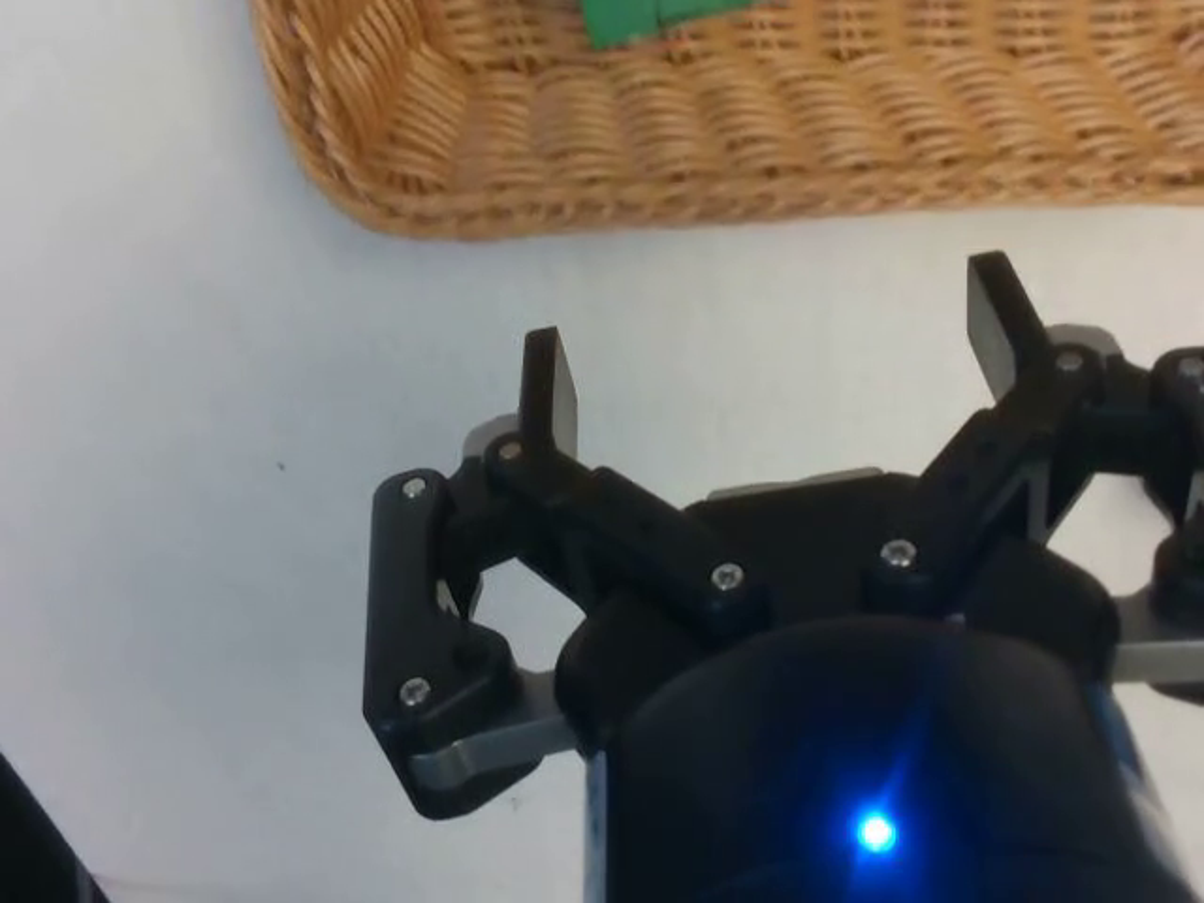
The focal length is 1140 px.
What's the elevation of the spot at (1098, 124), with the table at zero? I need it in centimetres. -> ~4.4 centimetres
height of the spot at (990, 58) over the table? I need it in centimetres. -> ~1.8 centimetres
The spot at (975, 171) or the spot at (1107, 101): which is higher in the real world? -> The spot at (975, 171)
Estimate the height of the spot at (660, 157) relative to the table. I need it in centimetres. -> ~5.3 centimetres
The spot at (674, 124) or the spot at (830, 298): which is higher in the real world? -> The spot at (674, 124)
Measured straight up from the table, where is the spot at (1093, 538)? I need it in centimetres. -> ~0.0 centimetres
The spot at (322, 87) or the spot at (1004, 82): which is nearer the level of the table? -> The spot at (1004, 82)
